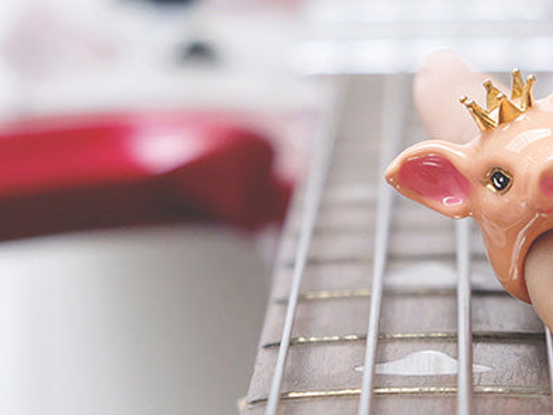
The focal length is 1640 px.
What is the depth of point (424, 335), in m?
0.239
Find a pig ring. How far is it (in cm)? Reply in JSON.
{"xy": [526, 159], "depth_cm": 22.0}
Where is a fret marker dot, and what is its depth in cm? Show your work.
Location: (422, 365)
Opposite edges: (356, 367), (490, 367)
Size in the image = 490 - 356 = 134 px
Real size ≈ 1.9 cm
Distance from the camera = focal length * real size / size in the image = 1640 * 1.9 / 134 = 23.3 cm
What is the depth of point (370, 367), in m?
0.224
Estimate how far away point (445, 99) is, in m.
0.257
